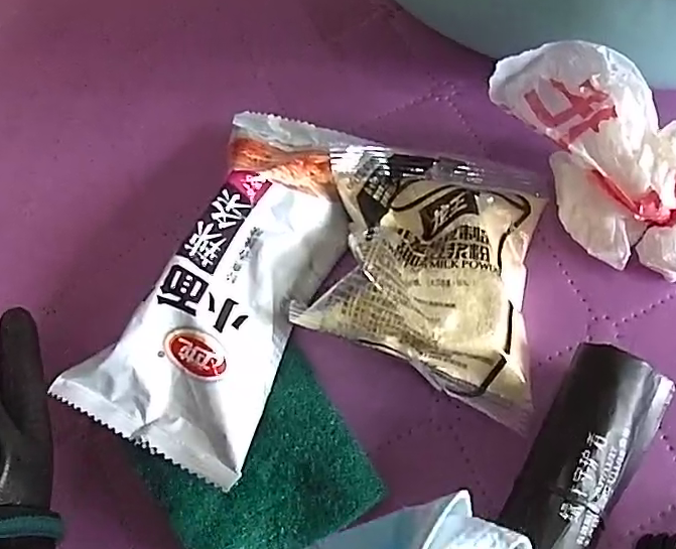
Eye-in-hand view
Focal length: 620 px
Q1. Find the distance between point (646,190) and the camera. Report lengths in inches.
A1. I'd estimate 6.5 in.

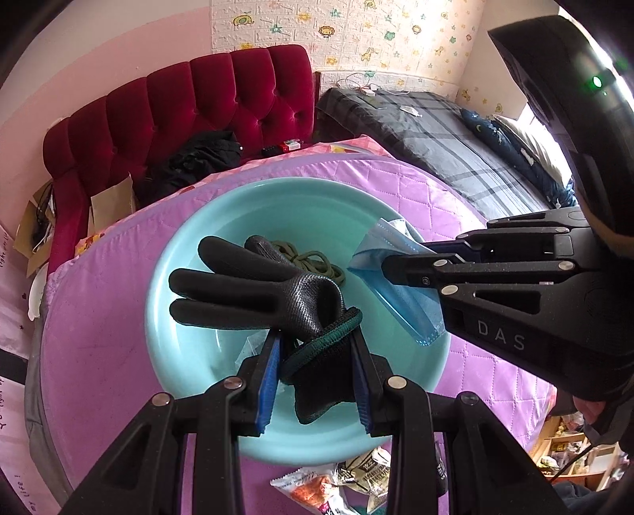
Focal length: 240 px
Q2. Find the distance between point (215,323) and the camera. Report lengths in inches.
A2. I'd estimate 4.8 in.

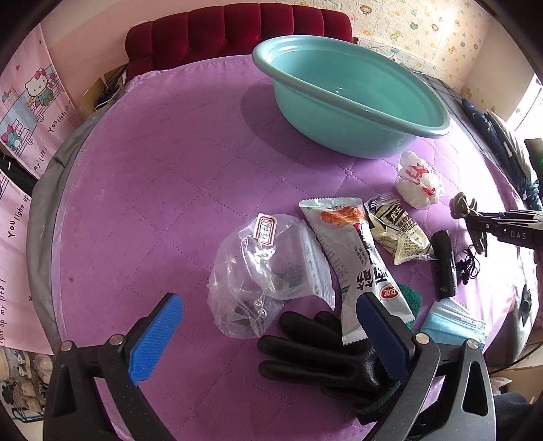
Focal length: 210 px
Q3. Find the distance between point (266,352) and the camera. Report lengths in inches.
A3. I'd estimate 5.6 in.

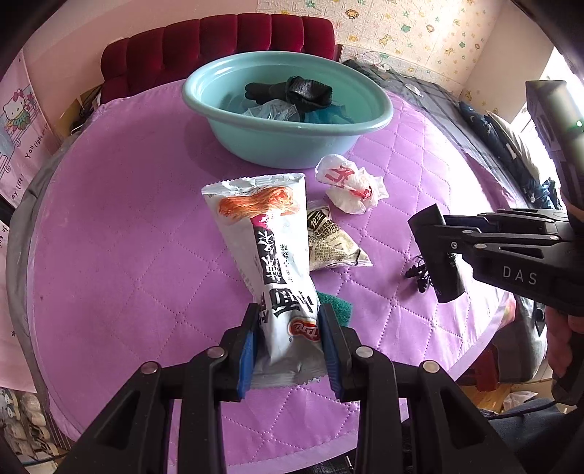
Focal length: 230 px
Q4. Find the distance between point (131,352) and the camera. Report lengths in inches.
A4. I'd estimate 6.3 in.

